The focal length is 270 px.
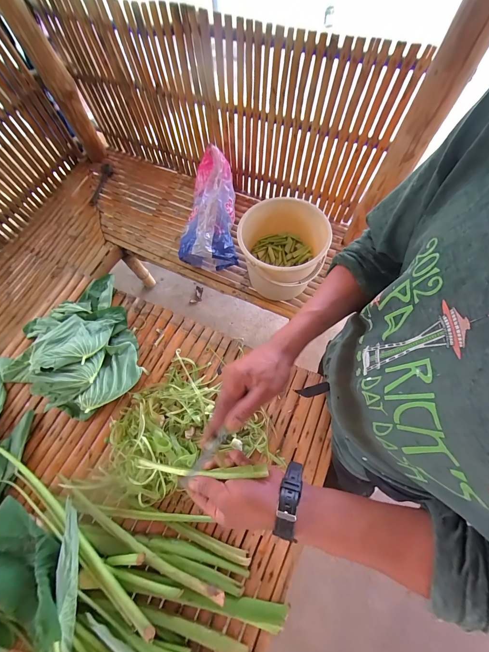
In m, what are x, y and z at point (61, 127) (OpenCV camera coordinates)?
(-0.894, -0.970, 1.325)

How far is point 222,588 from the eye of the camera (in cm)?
51.6

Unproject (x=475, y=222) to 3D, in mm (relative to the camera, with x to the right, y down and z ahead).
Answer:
(178, -80, 211)

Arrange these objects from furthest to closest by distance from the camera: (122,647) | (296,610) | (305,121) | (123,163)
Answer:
(123,163) > (296,610) > (305,121) > (122,647)

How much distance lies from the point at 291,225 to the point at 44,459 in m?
1.078

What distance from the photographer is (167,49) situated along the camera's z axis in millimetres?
971

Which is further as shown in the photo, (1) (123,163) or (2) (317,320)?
(1) (123,163)

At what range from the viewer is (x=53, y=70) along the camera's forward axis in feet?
3.783

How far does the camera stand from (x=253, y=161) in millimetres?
1262

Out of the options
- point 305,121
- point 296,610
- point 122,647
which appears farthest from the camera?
point 296,610

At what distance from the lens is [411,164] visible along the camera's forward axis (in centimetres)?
82.7

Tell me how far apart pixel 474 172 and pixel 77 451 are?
82.3cm

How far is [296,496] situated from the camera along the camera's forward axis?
1.042 ft

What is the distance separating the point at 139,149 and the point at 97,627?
1.779 metres

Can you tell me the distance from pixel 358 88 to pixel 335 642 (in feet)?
6.710

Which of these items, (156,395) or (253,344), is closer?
(156,395)

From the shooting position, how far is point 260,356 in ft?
1.207

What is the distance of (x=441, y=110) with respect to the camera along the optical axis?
2.263ft

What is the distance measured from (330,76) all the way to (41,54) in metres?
1.175

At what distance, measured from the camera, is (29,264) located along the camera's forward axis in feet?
4.135

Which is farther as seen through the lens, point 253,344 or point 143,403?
point 253,344

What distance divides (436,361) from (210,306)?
4.726 feet

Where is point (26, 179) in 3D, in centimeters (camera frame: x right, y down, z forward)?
(-102.1, -68.5, 127.0)
